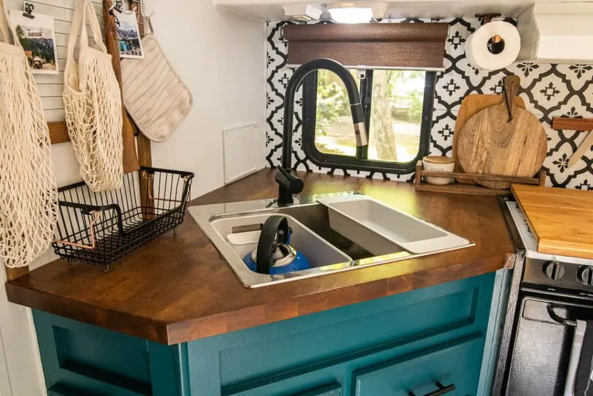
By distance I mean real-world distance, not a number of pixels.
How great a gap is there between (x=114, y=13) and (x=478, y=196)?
1451 mm

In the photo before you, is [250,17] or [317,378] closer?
[317,378]

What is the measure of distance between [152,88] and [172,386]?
32.9 inches

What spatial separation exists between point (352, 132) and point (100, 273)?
1.36 meters

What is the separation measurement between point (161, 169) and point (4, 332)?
606 mm

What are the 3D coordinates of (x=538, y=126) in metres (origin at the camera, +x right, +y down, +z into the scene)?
(0.97, -0.29, 1.74)

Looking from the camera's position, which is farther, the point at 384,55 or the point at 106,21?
the point at 384,55

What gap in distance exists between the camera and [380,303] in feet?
3.49

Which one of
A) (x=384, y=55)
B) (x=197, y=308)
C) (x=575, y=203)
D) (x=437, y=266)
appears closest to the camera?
(x=197, y=308)

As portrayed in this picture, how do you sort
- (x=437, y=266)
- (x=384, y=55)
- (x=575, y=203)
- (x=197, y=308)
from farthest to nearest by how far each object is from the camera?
(x=384, y=55), (x=575, y=203), (x=437, y=266), (x=197, y=308)

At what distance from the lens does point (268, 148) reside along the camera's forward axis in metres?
2.18

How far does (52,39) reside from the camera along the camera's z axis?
1010 millimetres

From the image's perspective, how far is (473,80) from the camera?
181cm

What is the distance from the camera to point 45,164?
944 millimetres

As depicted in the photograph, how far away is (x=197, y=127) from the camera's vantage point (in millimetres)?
1607

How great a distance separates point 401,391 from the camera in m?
1.18

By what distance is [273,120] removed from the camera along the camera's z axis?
2143 millimetres

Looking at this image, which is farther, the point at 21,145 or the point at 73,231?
the point at 73,231

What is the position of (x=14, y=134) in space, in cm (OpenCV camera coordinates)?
(-57, -13, 87)

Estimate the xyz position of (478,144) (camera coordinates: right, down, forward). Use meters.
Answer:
(0.76, -0.22, 1.81)

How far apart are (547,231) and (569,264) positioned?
0.35 feet

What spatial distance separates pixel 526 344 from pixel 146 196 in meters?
1.25

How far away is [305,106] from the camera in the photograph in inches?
81.9
